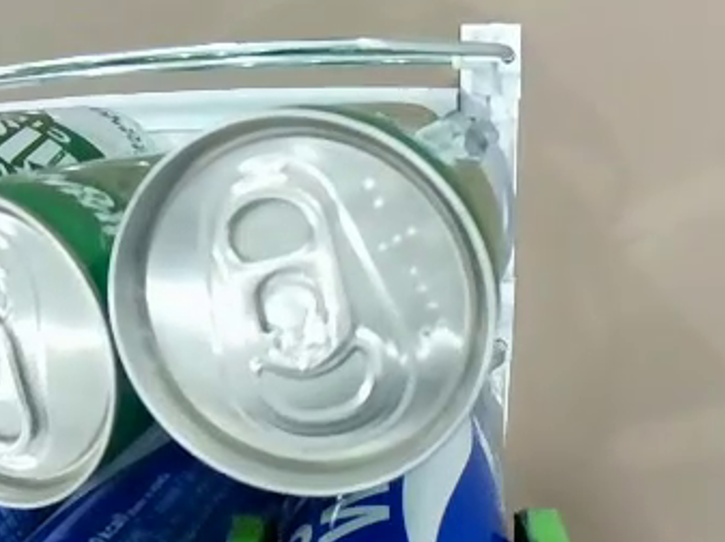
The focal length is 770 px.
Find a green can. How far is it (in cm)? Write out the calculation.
Position in the image: (302, 304)
Opposite edges: (218, 130), (393, 478)
Span in the image = sqrt((393 - 218)**2 + (478 - 130)**2) = 390 px
Real span ~ 5.1 cm
Distance from the camera = focal length * real span / span in the image = 770 * 5.1 / 390 = 10.1 cm
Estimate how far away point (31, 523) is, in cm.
15.4
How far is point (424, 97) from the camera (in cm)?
22.1
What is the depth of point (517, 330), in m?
0.243
